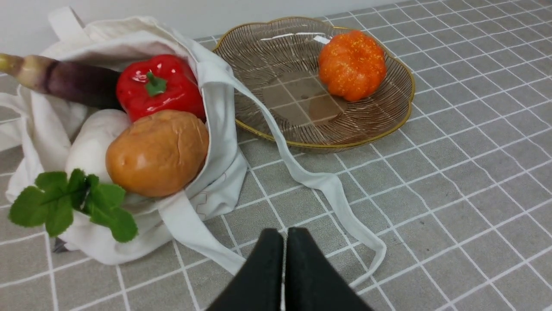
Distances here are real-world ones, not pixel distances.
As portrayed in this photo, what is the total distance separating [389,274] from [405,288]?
1.6cm

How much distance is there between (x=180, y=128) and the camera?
0.299m

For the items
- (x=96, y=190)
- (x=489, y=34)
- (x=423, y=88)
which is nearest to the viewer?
(x=96, y=190)

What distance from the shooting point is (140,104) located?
34.0cm

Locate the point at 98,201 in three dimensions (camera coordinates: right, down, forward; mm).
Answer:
(-128, 30, 280)

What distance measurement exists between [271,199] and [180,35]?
0.176 meters

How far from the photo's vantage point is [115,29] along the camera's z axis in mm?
369

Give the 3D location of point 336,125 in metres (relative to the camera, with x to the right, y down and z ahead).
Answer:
(0.068, -0.040, 0.453)

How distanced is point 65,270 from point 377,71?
1.240ft

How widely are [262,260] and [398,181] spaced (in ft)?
1.130

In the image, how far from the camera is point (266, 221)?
36.1 centimetres

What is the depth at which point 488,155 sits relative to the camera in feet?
1.484

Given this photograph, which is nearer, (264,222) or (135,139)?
(135,139)

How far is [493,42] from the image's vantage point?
630 millimetres

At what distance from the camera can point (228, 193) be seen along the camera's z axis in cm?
36.5

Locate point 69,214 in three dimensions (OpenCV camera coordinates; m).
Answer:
(-0.147, 0.038, 0.278)

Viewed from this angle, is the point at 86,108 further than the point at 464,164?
No

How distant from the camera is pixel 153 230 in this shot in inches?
12.53

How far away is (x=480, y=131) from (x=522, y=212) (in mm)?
120

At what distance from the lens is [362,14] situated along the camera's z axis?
25.78 inches

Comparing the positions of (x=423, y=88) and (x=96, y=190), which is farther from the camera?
(x=423, y=88)

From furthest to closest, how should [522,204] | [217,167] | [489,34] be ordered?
[489,34] → [522,204] → [217,167]

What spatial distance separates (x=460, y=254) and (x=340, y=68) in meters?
0.237
